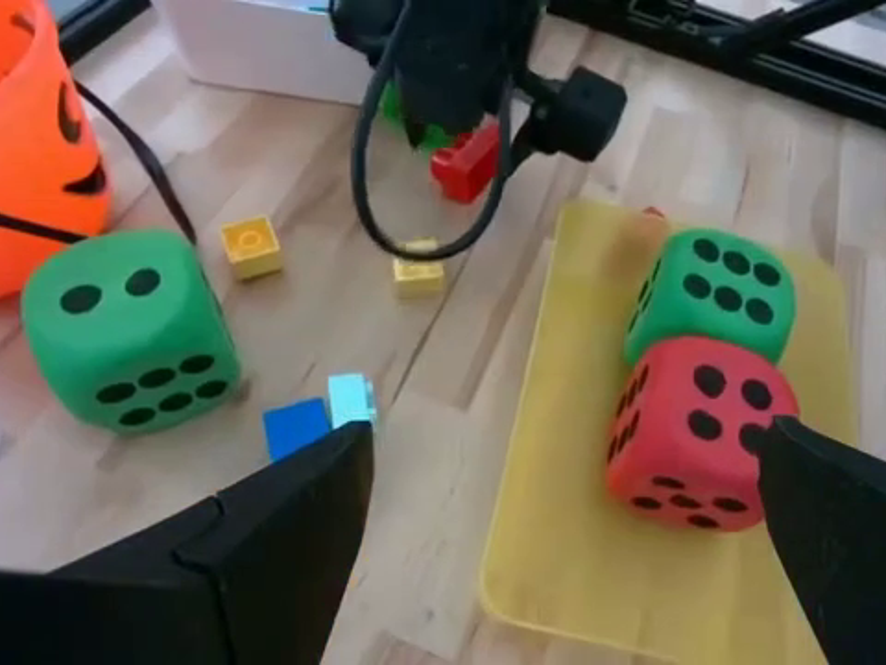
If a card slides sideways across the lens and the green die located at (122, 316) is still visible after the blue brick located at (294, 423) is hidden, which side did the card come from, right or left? right
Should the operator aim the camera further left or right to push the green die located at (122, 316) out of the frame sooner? right
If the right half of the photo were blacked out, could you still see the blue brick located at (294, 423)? yes
